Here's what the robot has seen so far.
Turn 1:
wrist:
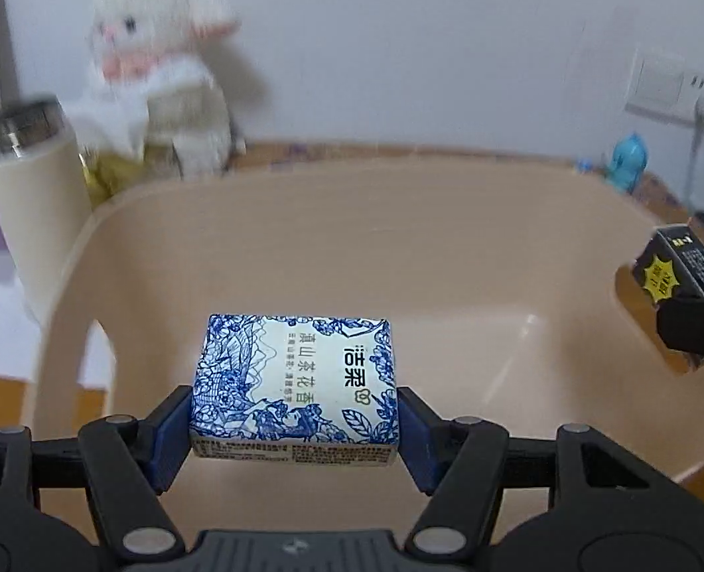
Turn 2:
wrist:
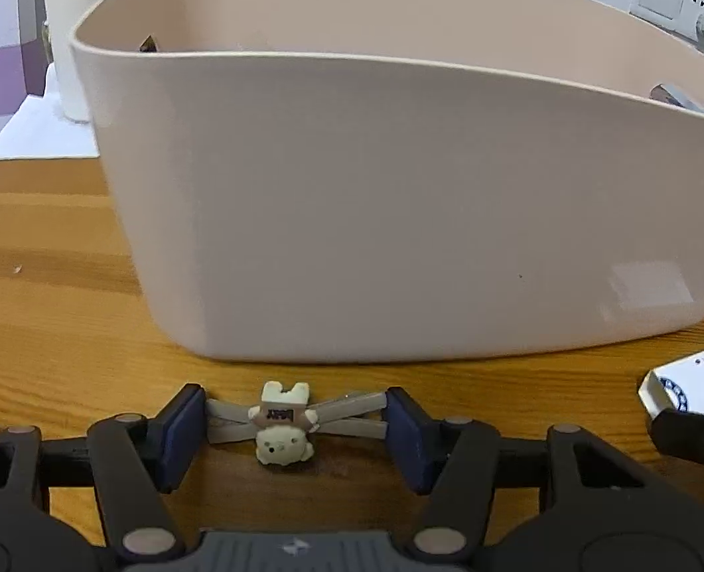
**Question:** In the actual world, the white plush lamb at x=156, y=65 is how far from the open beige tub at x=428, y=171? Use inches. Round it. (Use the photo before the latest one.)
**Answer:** 12 inches

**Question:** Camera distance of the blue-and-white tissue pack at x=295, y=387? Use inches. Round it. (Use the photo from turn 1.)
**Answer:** 6 inches

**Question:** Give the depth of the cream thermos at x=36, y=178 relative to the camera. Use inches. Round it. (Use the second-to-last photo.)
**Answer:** 9 inches

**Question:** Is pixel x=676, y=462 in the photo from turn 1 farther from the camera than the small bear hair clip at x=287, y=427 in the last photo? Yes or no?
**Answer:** Yes

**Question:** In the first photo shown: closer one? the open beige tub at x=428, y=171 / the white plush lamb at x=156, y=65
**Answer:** The open beige tub

